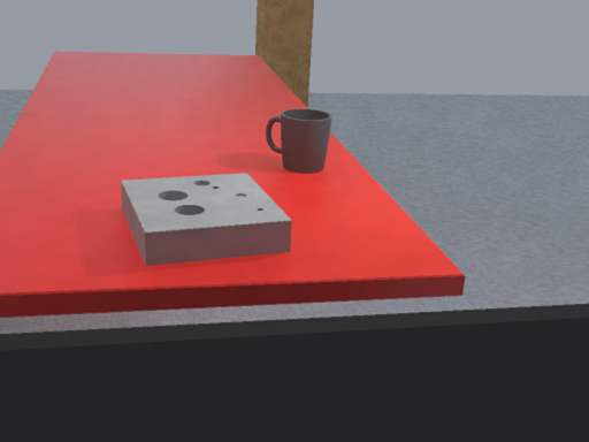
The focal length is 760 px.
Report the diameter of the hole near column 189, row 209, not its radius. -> 3.8 centimetres.
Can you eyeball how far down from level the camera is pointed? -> 21 degrees.
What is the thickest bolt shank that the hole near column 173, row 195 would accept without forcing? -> 4.0 centimetres.
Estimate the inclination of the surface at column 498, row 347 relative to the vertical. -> 0 degrees.
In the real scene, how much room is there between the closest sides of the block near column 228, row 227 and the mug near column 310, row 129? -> 16.1 centimetres.
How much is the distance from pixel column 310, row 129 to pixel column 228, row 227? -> 36.9 centimetres.
